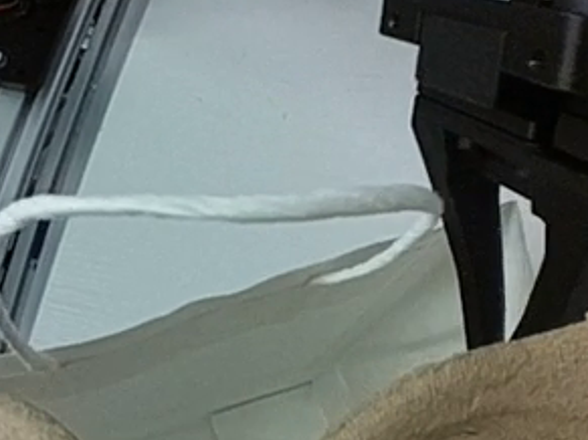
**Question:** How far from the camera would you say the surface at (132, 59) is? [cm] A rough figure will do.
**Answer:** About 51 cm from the camera.

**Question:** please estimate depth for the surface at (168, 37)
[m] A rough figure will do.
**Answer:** Close to 0.53 m.

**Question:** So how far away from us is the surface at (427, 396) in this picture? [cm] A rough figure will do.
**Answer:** Depth: 8 cm.

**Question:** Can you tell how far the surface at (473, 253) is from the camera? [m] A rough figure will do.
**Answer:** The surface at (473, 253) sits about 0.17 m away.

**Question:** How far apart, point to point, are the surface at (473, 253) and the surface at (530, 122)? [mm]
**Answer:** Roughly 47 mm.

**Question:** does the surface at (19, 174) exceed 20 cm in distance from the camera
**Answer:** Yes.

